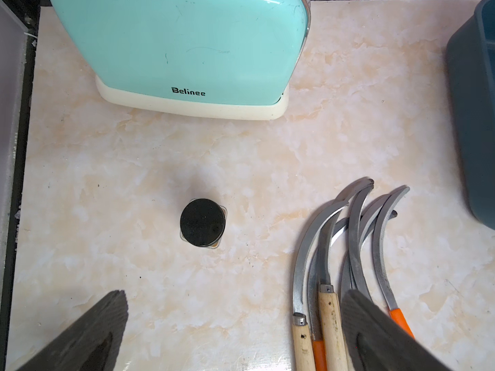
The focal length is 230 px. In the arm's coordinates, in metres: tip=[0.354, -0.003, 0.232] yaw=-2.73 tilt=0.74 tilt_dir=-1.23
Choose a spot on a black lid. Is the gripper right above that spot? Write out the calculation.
Black lid: at (202, 216)
Going straight down, the gripper lands at: (222, 261)
Error right in the picture ≈ -0.021 m
Error up in the picture ≈ 0.045 m
Picture right, in the arm's axes = (cos(yaw), sin(yaw)) = (cos(-2.73), sin(-2.73)) = (-0.916, -0.400)
Picture up, in the arm's axes = (-sin(yaw), cos(yaw)) = (0.400, -0.916)
Move = error right × picture right + error up × picture up = -0.021 × (-0.916, -0.400) + 0.045 × (0.400, -0.916) = (0.037, -0.033) m
Goal = tip + move = (0.354, -0.003) + (0.037, -0.033) = (0.391, -0.036) m
Distance to move = √(0.037² + (-0.033)²) = 0.050 m
Lined up (within 0.02 m)? 0.050 ≥ 0.02, so no
